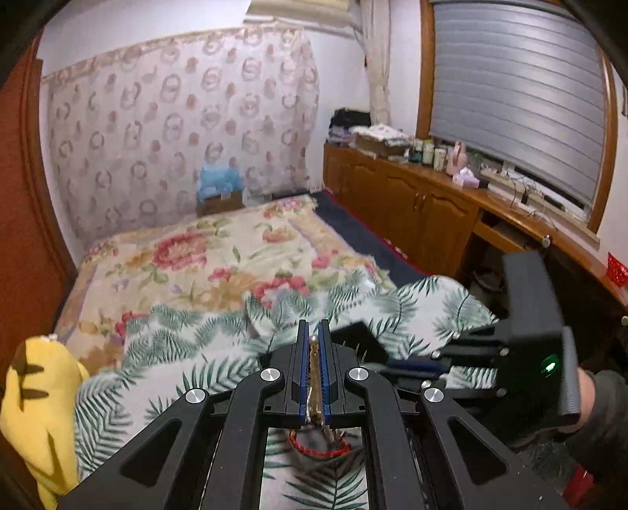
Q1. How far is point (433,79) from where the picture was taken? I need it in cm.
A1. Maybe 127.5 cm.

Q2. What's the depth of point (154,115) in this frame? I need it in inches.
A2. I'd say 47.7 in.

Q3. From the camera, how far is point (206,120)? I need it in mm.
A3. The depth is 1459 mm.

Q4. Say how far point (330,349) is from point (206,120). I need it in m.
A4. ~1.965 m

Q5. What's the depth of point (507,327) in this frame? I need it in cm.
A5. Roughly 15.9 cm from the viewpoint.

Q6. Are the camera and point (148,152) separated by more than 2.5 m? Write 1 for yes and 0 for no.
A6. 0

